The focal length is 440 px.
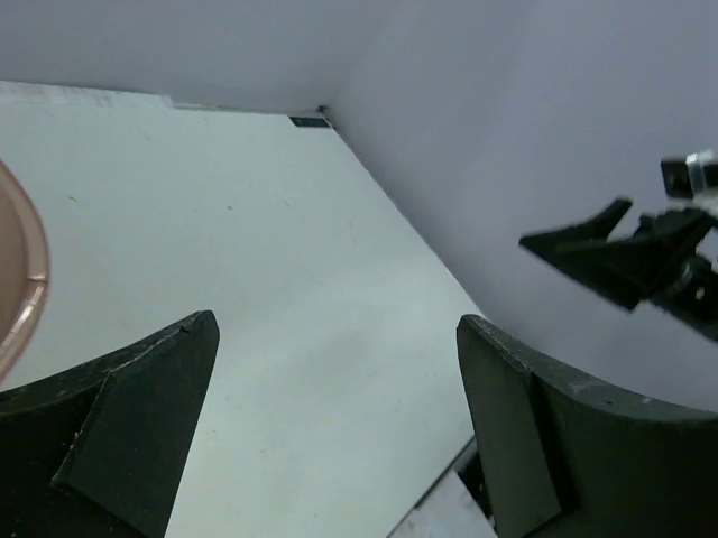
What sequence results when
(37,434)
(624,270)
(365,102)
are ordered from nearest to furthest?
(37,434), (624,270), (365,102)

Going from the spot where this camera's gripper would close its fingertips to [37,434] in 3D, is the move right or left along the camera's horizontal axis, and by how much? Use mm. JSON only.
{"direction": "left", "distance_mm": 43}

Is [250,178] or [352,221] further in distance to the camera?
[352,221]

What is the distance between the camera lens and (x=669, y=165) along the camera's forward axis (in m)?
0.42

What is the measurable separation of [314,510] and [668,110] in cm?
75.5

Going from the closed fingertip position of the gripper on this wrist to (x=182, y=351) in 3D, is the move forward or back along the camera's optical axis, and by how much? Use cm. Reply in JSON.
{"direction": "back", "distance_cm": 2.7}

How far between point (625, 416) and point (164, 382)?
99mm

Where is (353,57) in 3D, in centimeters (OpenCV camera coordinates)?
(0.7, -47.4, 96.2)

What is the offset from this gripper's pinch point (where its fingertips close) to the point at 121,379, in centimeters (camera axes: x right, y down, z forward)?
(-4.3, 0.5, -5.8)

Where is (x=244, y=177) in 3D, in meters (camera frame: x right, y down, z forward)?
(-0.176, -0.158, 0.725)

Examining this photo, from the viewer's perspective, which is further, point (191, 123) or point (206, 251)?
point (191, 123)

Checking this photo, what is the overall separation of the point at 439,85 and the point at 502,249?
1.155 feet

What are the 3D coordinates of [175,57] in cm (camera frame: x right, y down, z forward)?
(-28.5, -35.1, 71.0)

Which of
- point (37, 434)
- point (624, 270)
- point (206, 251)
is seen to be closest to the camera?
point (37, 434)

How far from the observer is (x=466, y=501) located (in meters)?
0.58

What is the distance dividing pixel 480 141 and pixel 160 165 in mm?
582

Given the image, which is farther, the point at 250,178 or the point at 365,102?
the point at 365,102

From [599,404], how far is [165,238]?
574 mm

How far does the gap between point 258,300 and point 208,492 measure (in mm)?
245

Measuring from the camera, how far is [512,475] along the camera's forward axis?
0.10m

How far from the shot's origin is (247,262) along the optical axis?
2.036ft

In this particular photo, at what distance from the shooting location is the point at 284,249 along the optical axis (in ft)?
2.22

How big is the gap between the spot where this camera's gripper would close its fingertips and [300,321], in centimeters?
46.8

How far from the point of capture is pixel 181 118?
0.73m

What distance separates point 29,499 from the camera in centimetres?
6.8

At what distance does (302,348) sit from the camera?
1.919 feet

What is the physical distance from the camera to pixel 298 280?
65.6 centimetres
